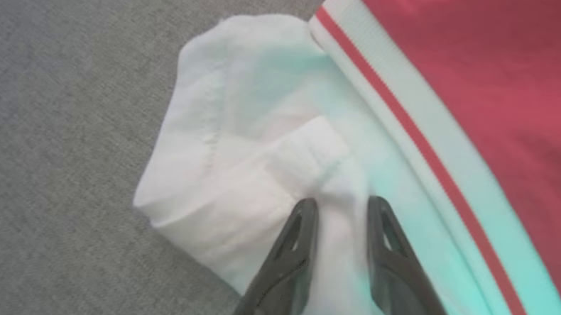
Judging by eye, the spot at x=238, y=162 is 0.11 m from the camera.
The camera is separated from the spot at x=47, y=3 by 0.16 m.
The estimated distance from the spot at x=297, y=246 to the spot at x=47, y=3 is 0.15 m.
The distance between the lens and the spot at x=342, y=260 is 0.09 m.
Given the spot at x=297, y=246 and the spot at x=294, y=111, the farther one from the lens is the spot at x=294, y=111.
Looking at the spot at x=69, y=200 and the spot at x=428, y=181, the camera sits closer to the spot at x=428, y=181.
